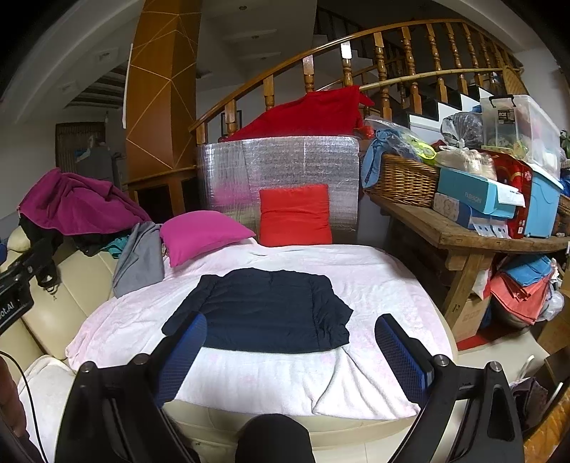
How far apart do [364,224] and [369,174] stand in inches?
20.87

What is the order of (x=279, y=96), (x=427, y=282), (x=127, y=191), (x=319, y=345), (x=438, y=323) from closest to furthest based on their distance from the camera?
(x=319, y=345) → (x=438, y=323) → (x=427, y=282) → (x=127, y=191) → (x=279, y=96)

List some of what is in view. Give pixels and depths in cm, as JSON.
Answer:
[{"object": "dark navy garment", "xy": [267, 310], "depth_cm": 56.8}, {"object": "red cushion", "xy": [296, 214], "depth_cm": 121.6}, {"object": "cluttered wooden bench", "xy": [463, 232], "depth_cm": 54.8}, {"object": "pale pink blanket", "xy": [374, 281], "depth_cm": 76.4}, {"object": "wicker basket", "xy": [399, 178], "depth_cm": 82.8}, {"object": "magenta cushion", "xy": [203, 232], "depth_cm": 90.0}]

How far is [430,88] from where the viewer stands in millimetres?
1863

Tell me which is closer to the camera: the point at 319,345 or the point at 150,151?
the point at 319,345

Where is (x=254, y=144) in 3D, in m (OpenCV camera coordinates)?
(-0.207, -0.632, 1.187)

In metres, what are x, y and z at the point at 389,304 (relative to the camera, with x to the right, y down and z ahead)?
(0.326, 0.176, 0.646)

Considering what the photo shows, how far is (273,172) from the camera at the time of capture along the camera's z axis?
1272mm

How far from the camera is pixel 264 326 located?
1.699 ft

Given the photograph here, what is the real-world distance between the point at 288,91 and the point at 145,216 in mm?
3965

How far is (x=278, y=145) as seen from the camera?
1186 millimetres

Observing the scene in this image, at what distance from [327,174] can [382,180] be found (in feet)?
1.397

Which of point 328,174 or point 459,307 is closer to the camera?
point 459,307

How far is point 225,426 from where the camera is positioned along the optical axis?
371 millimetres

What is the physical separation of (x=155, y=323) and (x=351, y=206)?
119.7 centimetres

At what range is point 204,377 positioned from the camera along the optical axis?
0.432 metres

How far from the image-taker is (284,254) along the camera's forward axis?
3.362 feet

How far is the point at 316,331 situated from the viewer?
497mm
